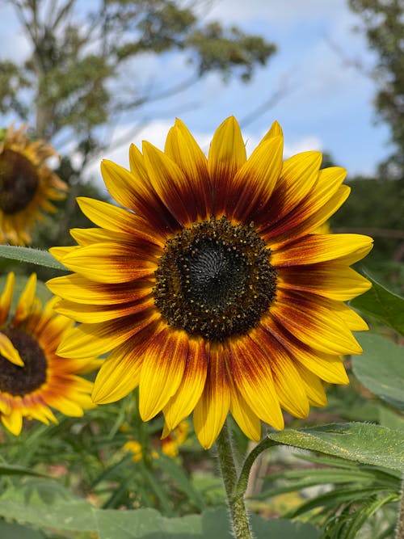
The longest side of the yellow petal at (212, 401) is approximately 4.6 centimetres.
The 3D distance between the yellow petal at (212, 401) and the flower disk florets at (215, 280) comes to 6.5 centimetres.
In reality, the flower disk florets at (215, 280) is 5.7 centimetres wide.
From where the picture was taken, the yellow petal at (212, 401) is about 44.9 centimetres away.
